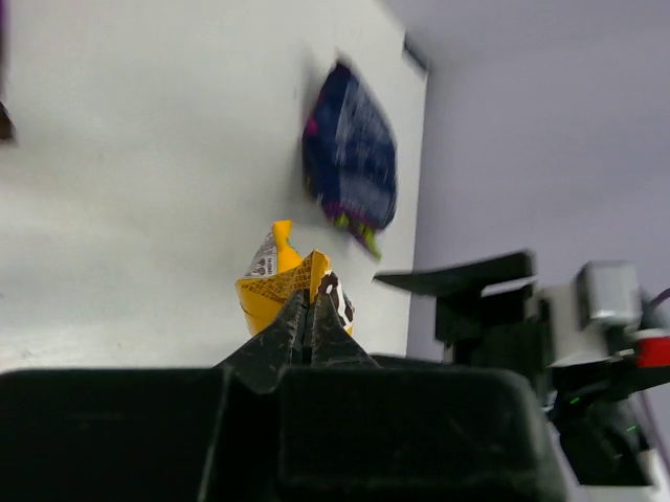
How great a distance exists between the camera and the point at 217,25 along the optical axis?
0.393 m

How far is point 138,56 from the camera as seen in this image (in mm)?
332

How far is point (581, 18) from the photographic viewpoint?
650mm

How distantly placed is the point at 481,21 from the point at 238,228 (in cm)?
56.8

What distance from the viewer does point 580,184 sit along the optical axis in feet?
2.305

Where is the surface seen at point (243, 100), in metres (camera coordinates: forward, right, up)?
(0.427, -0.087, 0.161)

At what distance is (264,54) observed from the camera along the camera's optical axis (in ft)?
1.462

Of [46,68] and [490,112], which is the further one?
[490,112]

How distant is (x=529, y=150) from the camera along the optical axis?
75.0 cm

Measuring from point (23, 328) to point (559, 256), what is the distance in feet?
2.481

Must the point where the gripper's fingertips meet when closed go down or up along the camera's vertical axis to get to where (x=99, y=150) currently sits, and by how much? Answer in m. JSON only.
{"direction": "up", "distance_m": 0.097}

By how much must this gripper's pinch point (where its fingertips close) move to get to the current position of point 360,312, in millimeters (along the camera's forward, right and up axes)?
(503, 58, -74)

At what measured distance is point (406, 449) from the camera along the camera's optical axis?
0.099ft

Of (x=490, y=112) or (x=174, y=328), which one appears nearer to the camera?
(x=174, y=328)

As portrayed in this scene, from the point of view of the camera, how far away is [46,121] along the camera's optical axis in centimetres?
28.1

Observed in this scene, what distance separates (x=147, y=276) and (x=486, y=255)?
63.2cm

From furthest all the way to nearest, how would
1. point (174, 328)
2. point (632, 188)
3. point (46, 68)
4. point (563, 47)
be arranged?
point (563, 47), point (632, 188), point (174, 328), point (46, 68)

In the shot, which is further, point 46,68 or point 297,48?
point 297,48

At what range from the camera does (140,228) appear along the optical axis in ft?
1.125

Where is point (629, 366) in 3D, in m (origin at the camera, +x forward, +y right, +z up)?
(0.303, 0.226, -0.083)

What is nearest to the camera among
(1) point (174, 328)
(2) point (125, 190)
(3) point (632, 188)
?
(2) point (125, 190)

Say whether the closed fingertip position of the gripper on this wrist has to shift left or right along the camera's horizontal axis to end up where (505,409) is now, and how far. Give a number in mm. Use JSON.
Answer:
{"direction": "right", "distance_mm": 19}

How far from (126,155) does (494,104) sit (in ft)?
2.299

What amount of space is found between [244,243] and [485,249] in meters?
0.522

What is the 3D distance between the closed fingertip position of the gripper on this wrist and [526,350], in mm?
220

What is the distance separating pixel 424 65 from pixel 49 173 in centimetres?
71.6

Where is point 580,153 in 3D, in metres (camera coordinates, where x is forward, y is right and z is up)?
(0.705, 0.439, 0.176)
